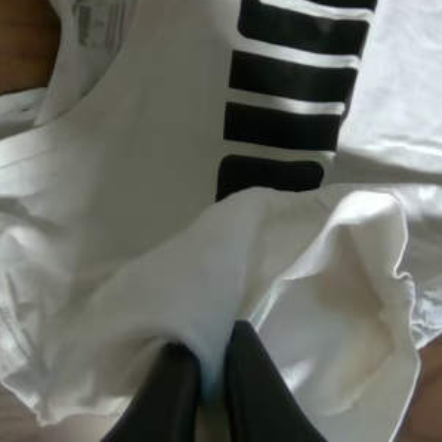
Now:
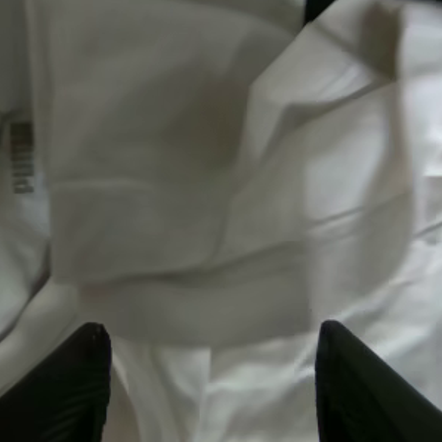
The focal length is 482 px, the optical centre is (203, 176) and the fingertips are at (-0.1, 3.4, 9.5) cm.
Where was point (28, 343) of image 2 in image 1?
[79, 113]
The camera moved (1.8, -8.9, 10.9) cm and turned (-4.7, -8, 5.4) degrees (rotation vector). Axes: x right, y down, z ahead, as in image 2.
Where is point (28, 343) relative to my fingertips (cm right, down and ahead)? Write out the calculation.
Same point in image 1: (79, 113)
Lens distortion: small
Corrected for the turn = (79, 113) rotated by (4.7, 8, -5.4) degrees = (140, 83)
Shift in y = 83 - 343 = -260 px
Pixels from centre = 83 - 176 = -93 px
Depth = (focal length * move down - pixels from centre * move ahead) / shift = (482 * (-8.9) - (-93) * 10.9) / (-260) = (-4289.8 - (-1013.7)) / (-260) = -3276.1 / (-260) = 12.6 cm
Right of the camera = (x - centre x) * depth / focal length = (28 - 203) * 12.6 / 482 = -4.6 cm
Down from the camera = (y - centre y) * depth / focal length = (343 - 176) * 12.6 / 482 = 4.4 cm
From the fingertips = (right, down, depth) - fingertips = (-4.6, 4.4, 12.6) - (-0.1, 3.4, 9.5) = (-4.5, 1.0, 3.1) cm
Between the fingers? no
